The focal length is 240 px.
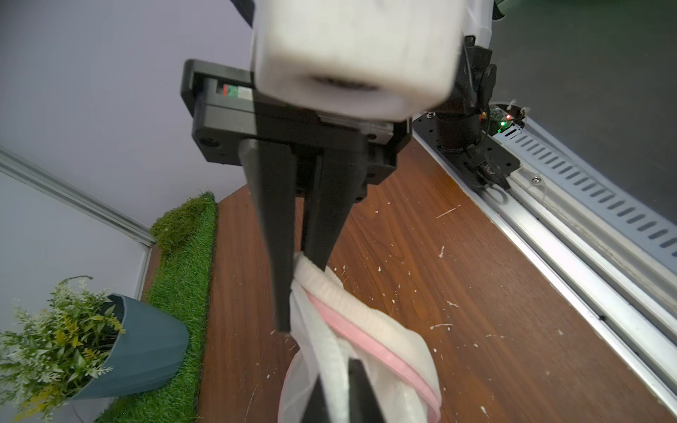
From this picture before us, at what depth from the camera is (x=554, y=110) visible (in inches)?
14.65

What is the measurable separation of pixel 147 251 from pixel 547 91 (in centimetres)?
92.5

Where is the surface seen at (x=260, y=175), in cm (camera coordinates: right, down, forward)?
(-2.8, -1.8, 8.5)

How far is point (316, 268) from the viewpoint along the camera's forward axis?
10.3cm

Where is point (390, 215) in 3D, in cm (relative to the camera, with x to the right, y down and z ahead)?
(8.6, -2.3, 39.5)

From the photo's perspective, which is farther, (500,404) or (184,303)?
(184,303)

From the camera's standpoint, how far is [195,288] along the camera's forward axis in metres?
0.473

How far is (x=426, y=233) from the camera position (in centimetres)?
35.6

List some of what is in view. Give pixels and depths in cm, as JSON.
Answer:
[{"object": "bag", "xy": [366, 330], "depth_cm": 9.7}]

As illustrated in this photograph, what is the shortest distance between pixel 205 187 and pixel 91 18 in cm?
31.8

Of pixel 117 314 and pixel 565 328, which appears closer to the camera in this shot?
pixel 565 328

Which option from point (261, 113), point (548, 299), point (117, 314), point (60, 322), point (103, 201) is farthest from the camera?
point (103, 201)

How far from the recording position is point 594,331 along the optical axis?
0.238m

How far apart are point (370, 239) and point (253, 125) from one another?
319 mm

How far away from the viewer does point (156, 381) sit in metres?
0.372

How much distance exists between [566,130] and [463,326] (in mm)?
315

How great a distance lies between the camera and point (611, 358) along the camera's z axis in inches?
8.82

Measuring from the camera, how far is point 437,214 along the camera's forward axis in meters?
0.365
